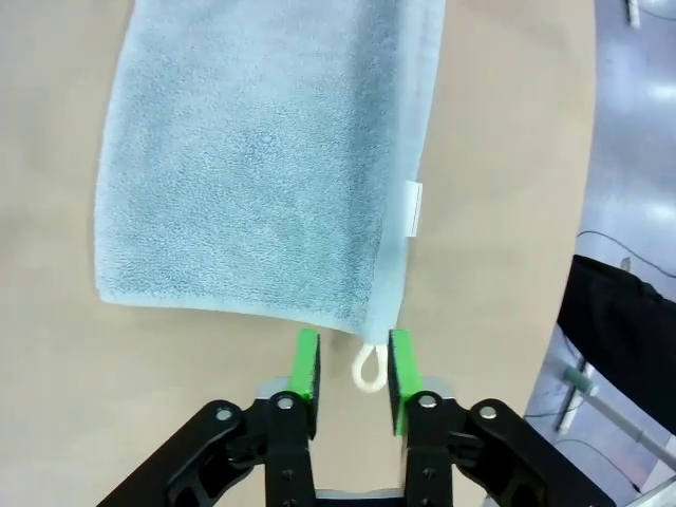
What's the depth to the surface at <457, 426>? ~9.9cm.
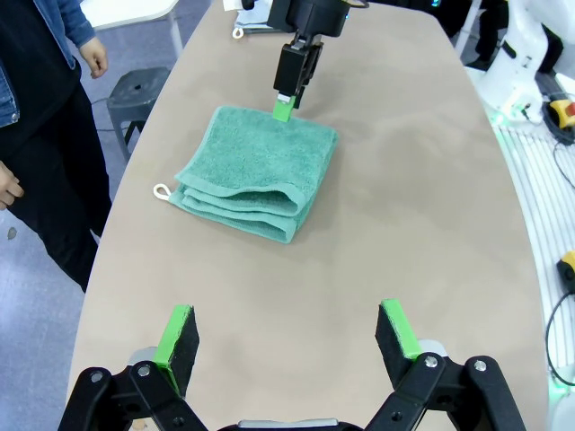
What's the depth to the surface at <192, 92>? ~51.6cm.
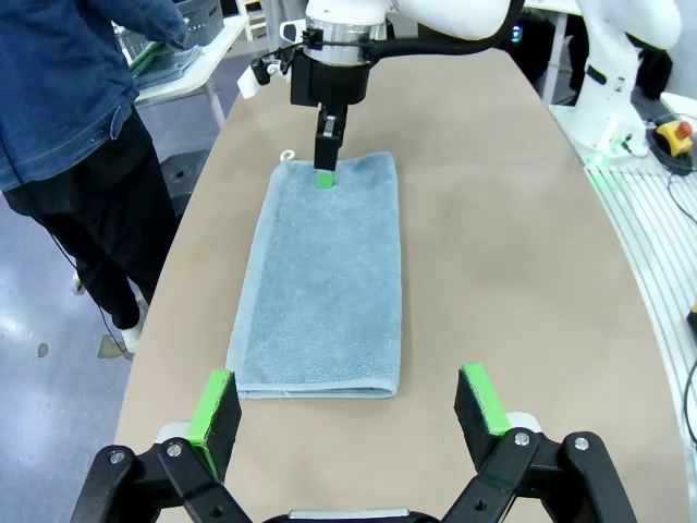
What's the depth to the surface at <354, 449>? ~32.8cm.
